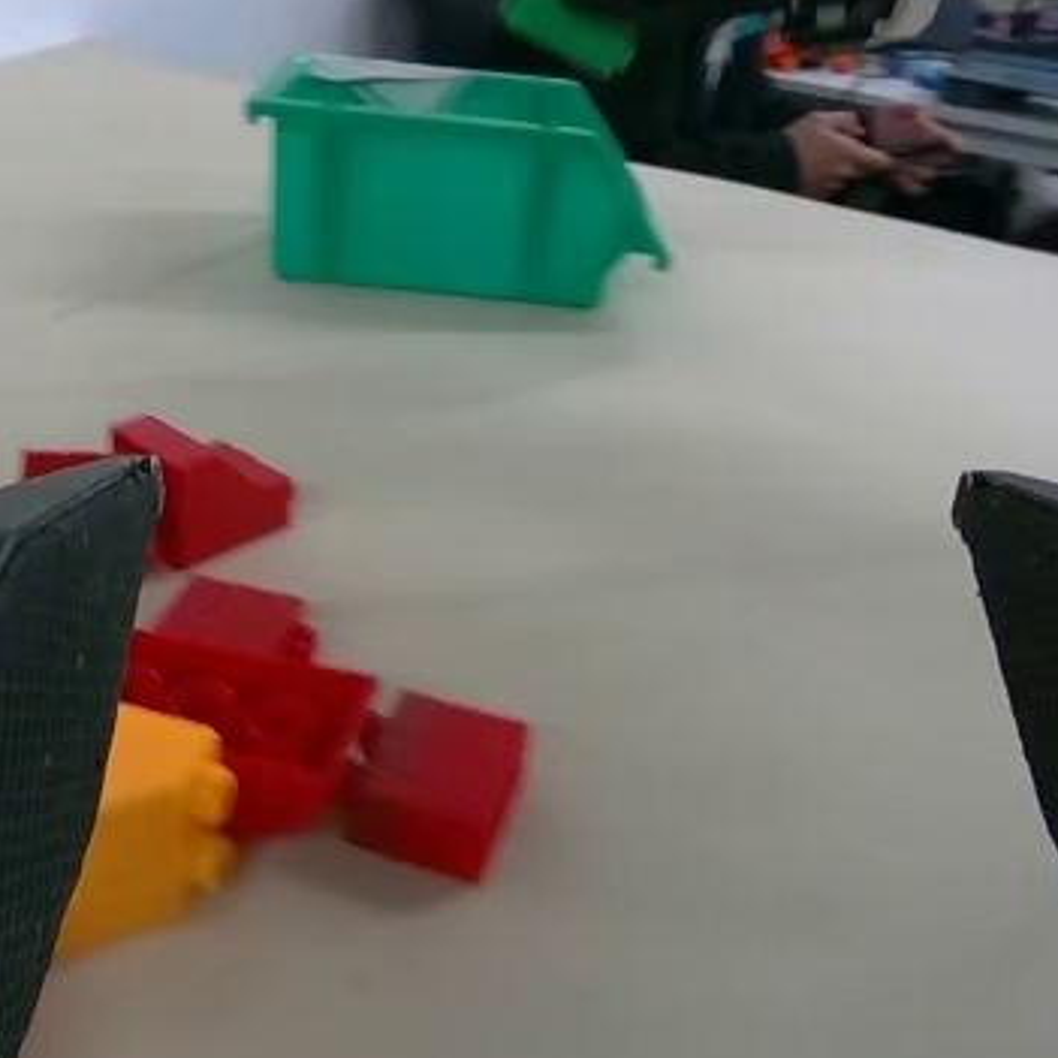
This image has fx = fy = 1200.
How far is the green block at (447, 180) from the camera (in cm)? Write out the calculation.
Actual span: about 14.4 cm
Opposite edges: (276, 165), (642, 199)
Apparent span = sqrt((642 - 276)^2 + (199 - 165)^2) = 368 px
Depth = focal length * actual span / apparent span = 1200 * 14.4 / 368 = 47.0 cm
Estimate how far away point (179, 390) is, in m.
0.39
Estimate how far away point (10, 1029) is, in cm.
7.1
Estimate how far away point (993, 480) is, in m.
0.10
